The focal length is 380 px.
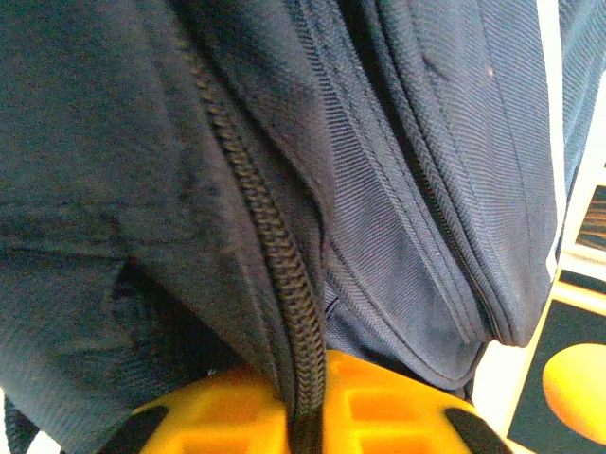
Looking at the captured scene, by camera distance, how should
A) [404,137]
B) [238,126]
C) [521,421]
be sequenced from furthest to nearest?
[521,421], [404,137], [238,126]

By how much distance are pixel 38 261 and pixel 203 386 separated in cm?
3.7

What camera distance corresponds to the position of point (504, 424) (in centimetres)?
71.5

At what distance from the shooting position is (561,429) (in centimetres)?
68.4

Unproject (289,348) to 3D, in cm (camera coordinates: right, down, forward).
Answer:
(-0.2, 2.2, 6.8)

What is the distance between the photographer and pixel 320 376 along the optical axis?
0.238ft

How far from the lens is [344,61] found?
0.233ft

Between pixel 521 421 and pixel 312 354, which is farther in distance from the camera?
pixel 521 421

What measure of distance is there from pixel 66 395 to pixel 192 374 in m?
0.02

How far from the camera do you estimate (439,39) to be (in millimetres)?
77

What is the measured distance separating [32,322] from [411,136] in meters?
0.08

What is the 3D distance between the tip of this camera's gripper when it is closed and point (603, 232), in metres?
0.88

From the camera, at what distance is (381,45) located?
0.07 m

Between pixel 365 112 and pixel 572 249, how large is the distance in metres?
0.94

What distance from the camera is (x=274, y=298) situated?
0.214 ft

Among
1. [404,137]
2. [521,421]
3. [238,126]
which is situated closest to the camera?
[238,126]

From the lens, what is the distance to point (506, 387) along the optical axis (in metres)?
0.74

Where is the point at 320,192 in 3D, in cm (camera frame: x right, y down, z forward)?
(0.4, -0.7, 6.9)

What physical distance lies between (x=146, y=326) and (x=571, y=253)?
96.9 cm

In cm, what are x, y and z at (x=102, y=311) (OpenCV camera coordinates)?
(-3.5, 1.5, 6.6)

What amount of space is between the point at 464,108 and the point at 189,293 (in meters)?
0.07

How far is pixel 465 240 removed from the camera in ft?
0.33

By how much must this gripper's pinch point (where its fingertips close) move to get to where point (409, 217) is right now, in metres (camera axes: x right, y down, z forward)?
(0.026, -0.037, 0.001)

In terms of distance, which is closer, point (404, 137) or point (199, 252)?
point (199, 252)

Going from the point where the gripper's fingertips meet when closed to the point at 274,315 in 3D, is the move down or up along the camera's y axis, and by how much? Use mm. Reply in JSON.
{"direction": "up", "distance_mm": 19}

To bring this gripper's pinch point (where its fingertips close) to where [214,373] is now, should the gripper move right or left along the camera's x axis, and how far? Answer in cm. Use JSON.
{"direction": "left", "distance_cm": 2.1}
